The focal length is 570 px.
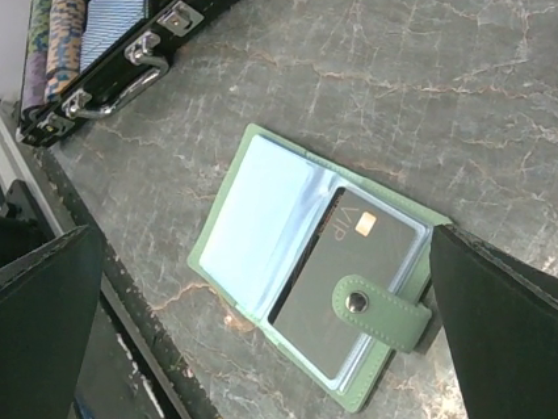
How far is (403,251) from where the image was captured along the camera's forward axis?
0.274 meters

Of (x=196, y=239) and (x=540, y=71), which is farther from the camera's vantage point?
(x=196, y=239)

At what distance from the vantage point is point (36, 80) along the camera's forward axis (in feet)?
1.748

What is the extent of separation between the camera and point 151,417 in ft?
1.238

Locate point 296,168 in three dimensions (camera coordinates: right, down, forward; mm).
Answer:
(10, -24, 329)

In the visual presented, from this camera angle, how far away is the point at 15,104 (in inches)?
27.98

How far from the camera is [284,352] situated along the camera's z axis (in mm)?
310

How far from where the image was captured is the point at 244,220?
1.146 feet

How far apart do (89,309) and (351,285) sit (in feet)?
0.462

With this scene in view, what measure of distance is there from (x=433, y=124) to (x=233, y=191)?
0.135 meters

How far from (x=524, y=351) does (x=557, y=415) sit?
0.48 inches

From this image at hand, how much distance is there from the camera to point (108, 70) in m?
0.463

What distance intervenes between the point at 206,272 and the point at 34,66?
0.315m

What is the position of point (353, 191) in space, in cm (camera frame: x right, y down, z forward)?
(3.9, -1.0, 29.9)

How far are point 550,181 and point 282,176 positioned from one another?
146mm

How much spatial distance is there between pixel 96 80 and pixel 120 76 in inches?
0.81

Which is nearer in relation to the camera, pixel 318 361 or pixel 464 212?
pixel 464 212

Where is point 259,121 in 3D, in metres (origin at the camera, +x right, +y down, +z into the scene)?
(-0.013, -0.059, 0.375)

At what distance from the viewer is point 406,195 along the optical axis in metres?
0.289

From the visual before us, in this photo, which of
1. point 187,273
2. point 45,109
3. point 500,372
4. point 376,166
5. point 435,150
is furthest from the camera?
point 45,109

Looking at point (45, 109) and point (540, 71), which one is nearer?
point (540, 71)

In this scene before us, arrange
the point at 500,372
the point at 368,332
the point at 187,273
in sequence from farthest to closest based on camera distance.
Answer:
the point at 187,273, the point at 368,332, the point at 500,372

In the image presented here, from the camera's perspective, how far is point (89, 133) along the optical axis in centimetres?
52.9
